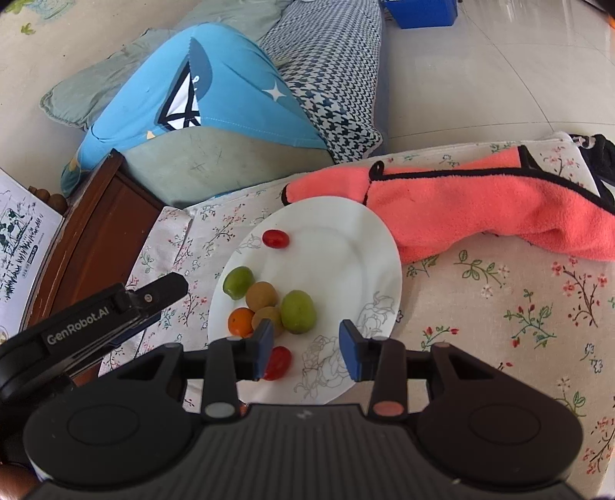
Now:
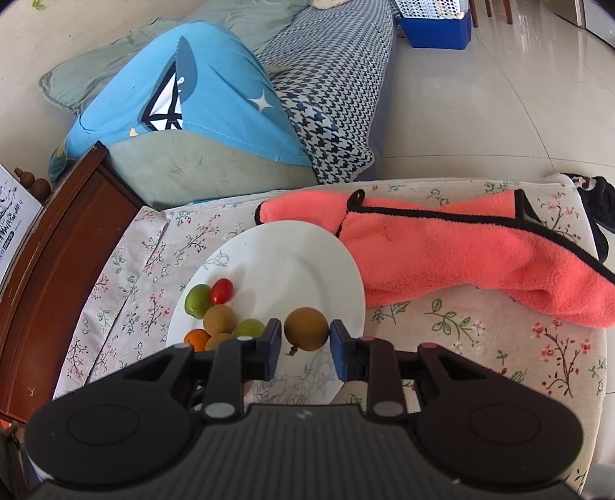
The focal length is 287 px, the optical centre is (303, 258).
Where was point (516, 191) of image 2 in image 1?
[519, 147]
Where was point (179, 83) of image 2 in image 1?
[194, 81]
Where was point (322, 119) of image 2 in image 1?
[330, 104]
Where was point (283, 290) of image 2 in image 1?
[319, 260]
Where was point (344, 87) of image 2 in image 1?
[344, 74]
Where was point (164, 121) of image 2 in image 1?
[182, 120]
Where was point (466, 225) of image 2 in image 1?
[480, 178]
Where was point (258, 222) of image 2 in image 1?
[285, 203]
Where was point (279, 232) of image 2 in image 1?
[307, 209]
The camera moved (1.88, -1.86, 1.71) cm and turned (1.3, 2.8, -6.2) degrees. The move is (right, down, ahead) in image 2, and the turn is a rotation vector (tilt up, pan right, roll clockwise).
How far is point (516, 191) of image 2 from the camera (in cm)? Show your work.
Same point in image 1: (519, 147)
Lens distortion: too large to triangulate
Estimated depth ≈ 17.2 cm
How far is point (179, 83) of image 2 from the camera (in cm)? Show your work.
Same point in image 1: (194, 81)
Lens distortion: too large to triangulate
Estimated depth ≈ 24.2 cm
